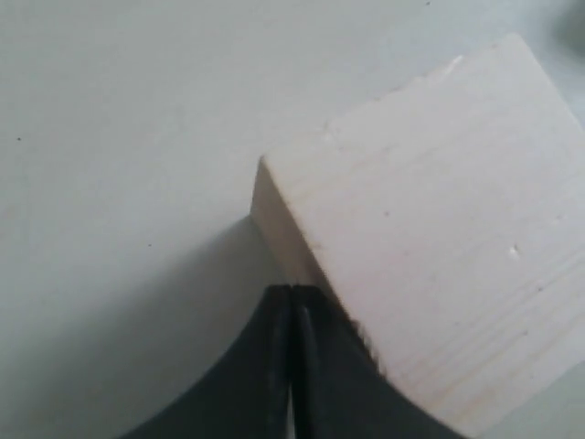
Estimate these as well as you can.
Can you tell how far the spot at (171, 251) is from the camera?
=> 0.177 metres
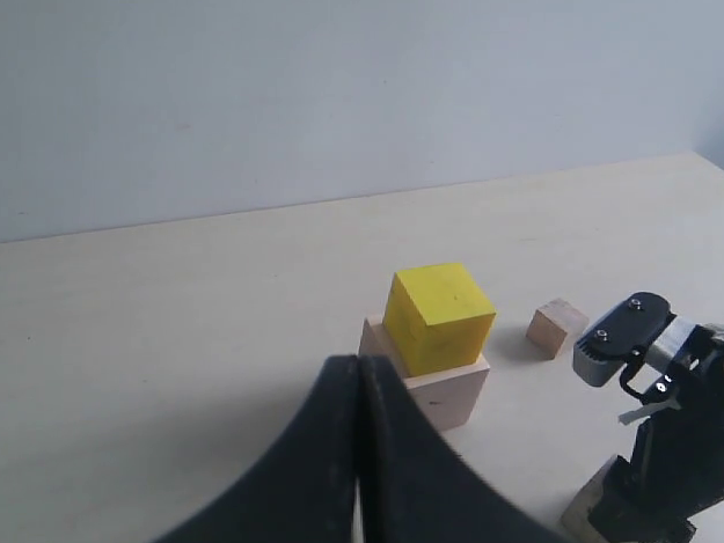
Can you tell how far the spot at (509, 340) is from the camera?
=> 0.606 metres
